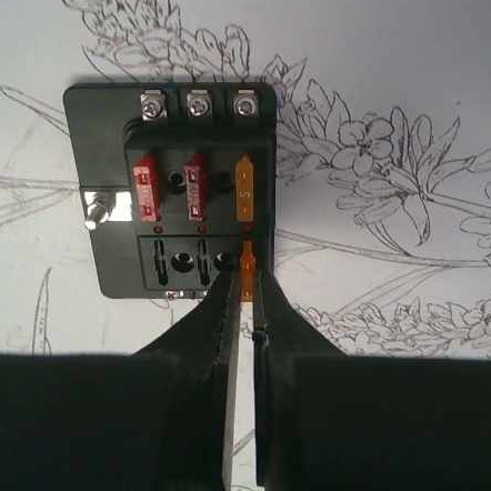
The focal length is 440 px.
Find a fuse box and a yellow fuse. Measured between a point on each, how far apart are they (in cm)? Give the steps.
Fuse box: at (174, 158), depth ≈ 13.6 cm
Yellow fuse: at (243, 169), depth ≈ 13.4 cm
Difference in the image plane ≈ 2.2 cm
Depth difference = 13.6 - 13.4 = 0.2 cm
Distance = √(difference in the image plane² + depth difference²) = √(2.2² + 0.2²) = 2.2 cm
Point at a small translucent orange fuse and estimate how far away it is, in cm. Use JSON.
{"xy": [249, 263], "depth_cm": 14.8}
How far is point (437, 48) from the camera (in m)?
0.139
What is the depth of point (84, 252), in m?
0.175
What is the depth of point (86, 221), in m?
0.148
